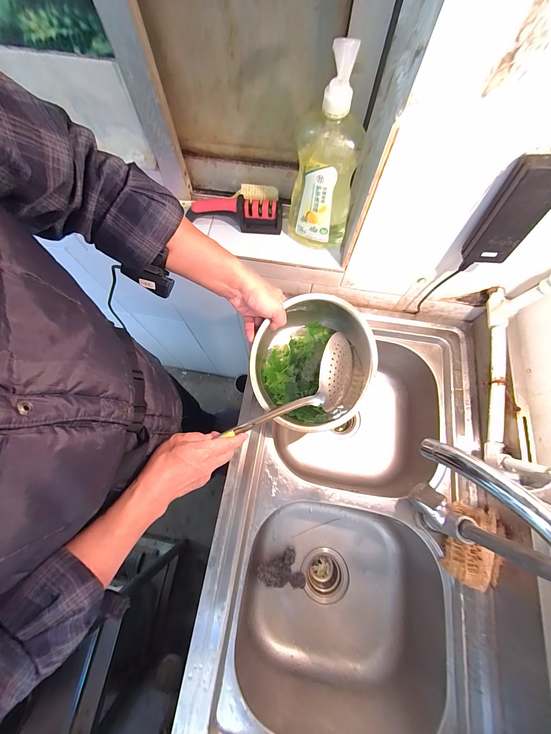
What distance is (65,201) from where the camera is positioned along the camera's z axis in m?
0.271

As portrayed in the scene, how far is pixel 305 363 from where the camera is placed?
21.54 inches

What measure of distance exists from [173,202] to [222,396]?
1.107 meters

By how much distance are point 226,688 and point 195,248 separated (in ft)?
2.230

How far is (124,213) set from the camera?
307 mm

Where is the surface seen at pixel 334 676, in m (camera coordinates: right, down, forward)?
(0.118, 0.617, 0.518)

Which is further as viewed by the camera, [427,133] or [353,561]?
[353,561]

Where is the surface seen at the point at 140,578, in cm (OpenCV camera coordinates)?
(-40.9, 64.1, 78.4)

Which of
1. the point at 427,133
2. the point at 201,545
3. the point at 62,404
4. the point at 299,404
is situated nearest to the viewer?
the point at 62,404

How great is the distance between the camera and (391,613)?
22.09 inches

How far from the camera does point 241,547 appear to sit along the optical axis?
18.51 inches

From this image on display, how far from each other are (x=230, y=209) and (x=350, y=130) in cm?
25.3

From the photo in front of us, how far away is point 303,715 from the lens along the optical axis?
43.8 cm

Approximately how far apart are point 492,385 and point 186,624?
4.424ft

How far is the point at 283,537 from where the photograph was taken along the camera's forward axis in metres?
0.619

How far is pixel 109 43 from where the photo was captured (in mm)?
371

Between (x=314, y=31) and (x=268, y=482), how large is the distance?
0.700 m

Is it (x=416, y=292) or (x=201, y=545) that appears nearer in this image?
(x=416, y=292)

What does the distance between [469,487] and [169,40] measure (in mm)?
882

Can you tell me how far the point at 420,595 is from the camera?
54.4cm

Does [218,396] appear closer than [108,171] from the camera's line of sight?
No

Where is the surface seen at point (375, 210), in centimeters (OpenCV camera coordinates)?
(15.6, -24.5, 41.1)

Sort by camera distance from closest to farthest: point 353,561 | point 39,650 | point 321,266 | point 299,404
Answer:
point 39,650 < point 299,404 < point 321,266 < point 353,561
